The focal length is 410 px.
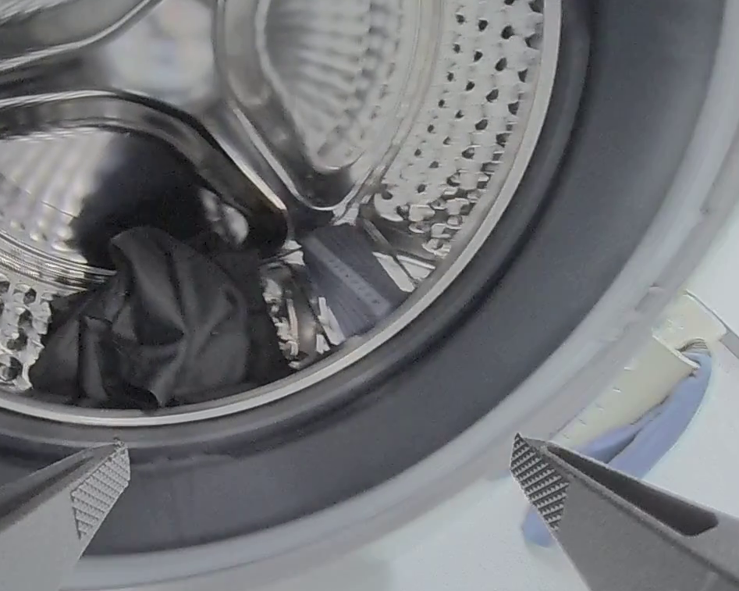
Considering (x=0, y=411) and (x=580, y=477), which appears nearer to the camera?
(x=580, y=477)

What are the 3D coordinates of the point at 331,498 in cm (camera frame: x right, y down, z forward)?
(-1.7, 10.0, 18.9)

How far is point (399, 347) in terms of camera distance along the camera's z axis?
0.231m

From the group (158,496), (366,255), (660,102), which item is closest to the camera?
(660,102)

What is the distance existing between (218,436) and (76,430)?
75 millimetres

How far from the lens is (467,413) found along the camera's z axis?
0.634 ft

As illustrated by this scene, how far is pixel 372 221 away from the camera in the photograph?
0.422 m

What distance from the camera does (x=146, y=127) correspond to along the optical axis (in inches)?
10.99

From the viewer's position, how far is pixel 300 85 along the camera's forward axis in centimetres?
33.2

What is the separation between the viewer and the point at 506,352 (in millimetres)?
190

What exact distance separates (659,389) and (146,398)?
547mm

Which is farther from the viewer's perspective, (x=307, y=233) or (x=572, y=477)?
(x=307, y=233)

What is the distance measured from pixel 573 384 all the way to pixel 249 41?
32.5 centimetres

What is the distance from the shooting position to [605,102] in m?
0.135

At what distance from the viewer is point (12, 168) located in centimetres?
24.9

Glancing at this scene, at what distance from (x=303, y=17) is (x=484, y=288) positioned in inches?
10.66

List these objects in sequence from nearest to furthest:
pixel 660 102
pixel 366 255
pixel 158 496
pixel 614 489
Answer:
pixel 614 489, pixel 660 102, pixel 158 496, pixel 366 255

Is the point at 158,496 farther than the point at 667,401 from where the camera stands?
No

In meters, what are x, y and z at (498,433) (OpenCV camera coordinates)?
(0.068, 0.073, 0.209)

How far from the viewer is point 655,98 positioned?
113 millimetres

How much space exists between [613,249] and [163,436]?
0.749ft

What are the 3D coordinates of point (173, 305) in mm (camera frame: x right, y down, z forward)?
(-123, 9, 239)

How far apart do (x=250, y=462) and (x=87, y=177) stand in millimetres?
277
